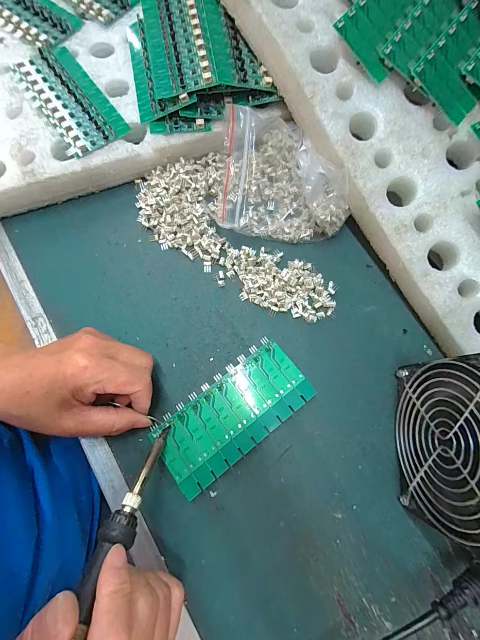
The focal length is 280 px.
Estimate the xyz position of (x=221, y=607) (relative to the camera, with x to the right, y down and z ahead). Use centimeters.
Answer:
(-1.5, 22.4, 21.9)

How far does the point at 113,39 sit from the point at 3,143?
0.176 meters

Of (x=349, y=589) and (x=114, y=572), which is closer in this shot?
(x=114, y=572)

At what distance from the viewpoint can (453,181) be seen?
0.829ft

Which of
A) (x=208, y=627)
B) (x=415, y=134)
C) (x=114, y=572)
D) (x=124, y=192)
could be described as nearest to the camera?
(x=114, y=572)

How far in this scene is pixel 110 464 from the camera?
24.0cm

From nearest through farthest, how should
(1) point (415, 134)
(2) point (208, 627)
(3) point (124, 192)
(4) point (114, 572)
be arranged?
1. (4) point (114, 572)
2. (2) point (208, 627)
3. (1) point (415, 134)
4. (3) point (124, 192)

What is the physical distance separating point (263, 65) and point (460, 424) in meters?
0.362

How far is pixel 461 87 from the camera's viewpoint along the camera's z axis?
248mm

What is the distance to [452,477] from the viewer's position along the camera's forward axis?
18.7 cm

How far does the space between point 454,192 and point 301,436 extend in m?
0.259

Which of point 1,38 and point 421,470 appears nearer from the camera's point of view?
point 421,470

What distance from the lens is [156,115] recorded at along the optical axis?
287mm

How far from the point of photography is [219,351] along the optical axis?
269 mm

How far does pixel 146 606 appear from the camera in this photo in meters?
0.159

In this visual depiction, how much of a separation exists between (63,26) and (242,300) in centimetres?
36.5

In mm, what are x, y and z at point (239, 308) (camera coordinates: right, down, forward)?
(0, -11, 281)

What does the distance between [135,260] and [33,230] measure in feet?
0.375

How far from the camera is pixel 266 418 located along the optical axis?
245 mm

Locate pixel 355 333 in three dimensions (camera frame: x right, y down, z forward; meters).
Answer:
(0.115, 0.014, 0.280)

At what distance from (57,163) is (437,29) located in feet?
1.183

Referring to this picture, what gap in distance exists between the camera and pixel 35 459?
10.52 inches

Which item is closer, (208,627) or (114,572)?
(114,572)
